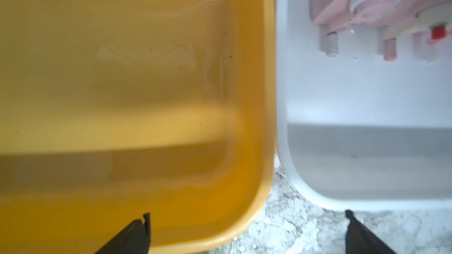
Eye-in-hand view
From the camera's view, is the white plastic box near (405, 133) to the left of my hand?

nope

To put the yellow tray near (107, 31) where the white plastic box near (405, 133) is, should it go right or left in the photo?

right

robot gripper, avoid the yellow tray near (107, 31): which vertical image direction?

down

